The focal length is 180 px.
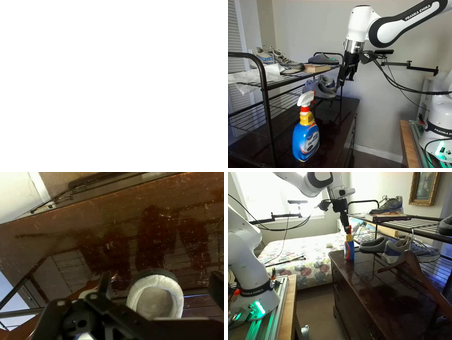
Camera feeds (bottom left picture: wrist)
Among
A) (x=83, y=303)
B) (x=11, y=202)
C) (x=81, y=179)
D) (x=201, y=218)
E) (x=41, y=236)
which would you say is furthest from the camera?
(x=81, y=179)

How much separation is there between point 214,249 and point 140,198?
8.32 inches

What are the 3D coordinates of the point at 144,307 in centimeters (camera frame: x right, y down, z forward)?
(5.3, 8.3, 29.4)

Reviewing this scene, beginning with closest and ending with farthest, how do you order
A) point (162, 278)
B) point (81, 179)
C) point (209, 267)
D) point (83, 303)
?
point (83, 303), point (162, 278), point (209, 267), point (81, 179)

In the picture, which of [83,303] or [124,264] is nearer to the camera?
[83,303]

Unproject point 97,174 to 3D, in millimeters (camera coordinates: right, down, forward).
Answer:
(-84, -470, 1060)

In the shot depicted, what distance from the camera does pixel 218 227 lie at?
0.383m

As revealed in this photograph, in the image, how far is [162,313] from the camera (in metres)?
0.291

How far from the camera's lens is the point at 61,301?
0.359ft

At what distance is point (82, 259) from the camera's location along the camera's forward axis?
0.507 metres

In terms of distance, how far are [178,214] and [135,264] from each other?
6.59 inches

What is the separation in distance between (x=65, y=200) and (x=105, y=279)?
62.4 cm

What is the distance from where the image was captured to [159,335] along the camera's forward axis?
0.073 meters

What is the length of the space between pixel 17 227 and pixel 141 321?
19.12 inches

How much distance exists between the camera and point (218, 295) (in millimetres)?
136

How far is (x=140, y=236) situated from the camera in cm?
43.4

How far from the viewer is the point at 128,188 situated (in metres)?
0.380

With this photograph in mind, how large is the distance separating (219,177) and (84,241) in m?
0.327

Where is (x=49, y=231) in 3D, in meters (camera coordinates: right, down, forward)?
(-0.158, -0.061, 0.476)

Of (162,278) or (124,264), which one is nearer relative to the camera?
(162,278)

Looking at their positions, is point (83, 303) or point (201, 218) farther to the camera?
point (201, 218)

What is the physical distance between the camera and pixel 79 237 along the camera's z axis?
468 mm

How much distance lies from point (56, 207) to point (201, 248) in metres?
0.359
